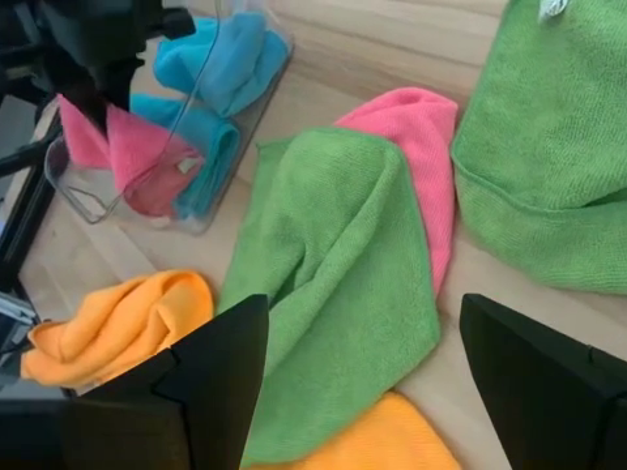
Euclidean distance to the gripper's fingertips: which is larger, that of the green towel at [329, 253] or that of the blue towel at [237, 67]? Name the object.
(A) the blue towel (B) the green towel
(A)
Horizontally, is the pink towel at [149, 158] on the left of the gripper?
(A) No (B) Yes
(B)
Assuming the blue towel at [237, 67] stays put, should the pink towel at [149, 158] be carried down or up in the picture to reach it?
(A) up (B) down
(A)
